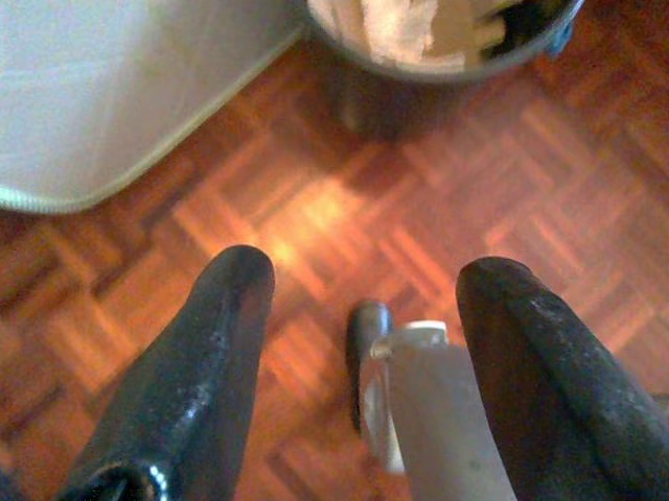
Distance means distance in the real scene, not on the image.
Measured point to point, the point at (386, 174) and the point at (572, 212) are 29.5 centimetres apart.
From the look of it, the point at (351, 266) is 65.3 centimetres from the camera.
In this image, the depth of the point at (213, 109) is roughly 66.0 centimetres.
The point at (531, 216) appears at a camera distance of 65.2 centimetres.
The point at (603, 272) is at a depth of 64.6 centimetres.
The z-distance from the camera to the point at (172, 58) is 52.6 centimetres.
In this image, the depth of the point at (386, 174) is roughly 65.7 centimetres.
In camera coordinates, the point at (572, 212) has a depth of 65.0 centimetres.
